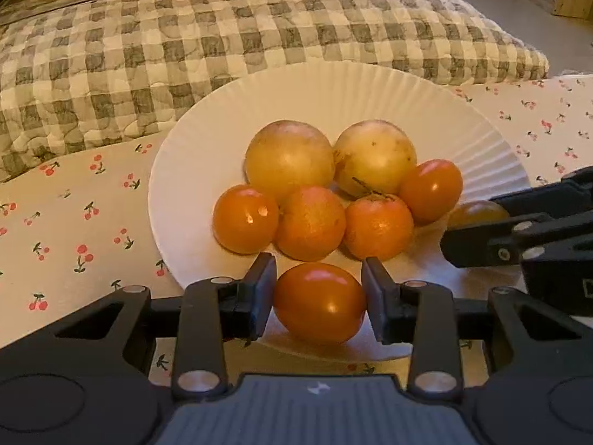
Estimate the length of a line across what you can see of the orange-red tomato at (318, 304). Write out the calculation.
True size ~ 2.9 cm
Opposite edges: (311, 343), (327, 263)
Size in the image = sqrt((327 - 311)**2 + (343 - 263)**2) = 82 px
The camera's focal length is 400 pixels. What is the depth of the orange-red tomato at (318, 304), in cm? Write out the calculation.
Distance from the camera = focal length * true size / size in the image = 400 * 2.9 / 82 = 14.1 cm
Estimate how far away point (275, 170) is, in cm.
21.4
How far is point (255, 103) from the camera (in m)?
0.26
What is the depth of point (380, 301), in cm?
11.1
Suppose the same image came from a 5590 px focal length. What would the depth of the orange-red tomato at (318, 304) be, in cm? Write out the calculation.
Distance from the camera = focal length * true size / size in the image = 5590 * 2.9 / 82 = 197.7 cm
